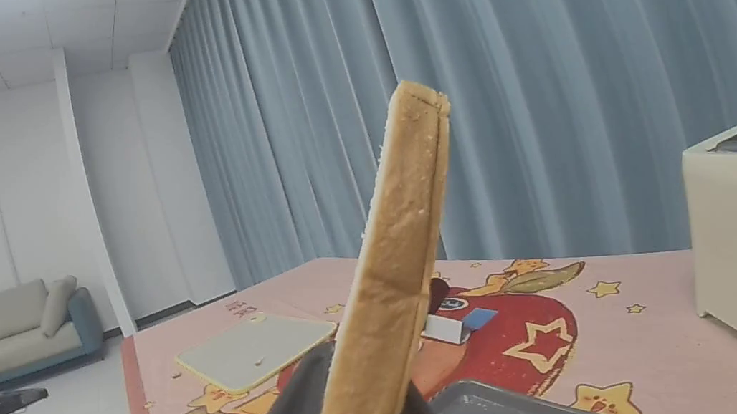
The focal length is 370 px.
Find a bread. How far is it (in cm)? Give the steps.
Location: (386, 310)
Edge pixels: (356, 271), (428, 287)
Apparent size = √((428 − 356)² + (287 − 271)²) = 74 px
Actual size ≈ 1.4 cm
Distance = focal length × actual size ÷ apparent size = 370 × 1.4 ÷ 74 = 7.0 cm
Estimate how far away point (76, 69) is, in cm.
326.3
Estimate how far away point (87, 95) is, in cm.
329.0
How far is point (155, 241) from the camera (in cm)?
337.9
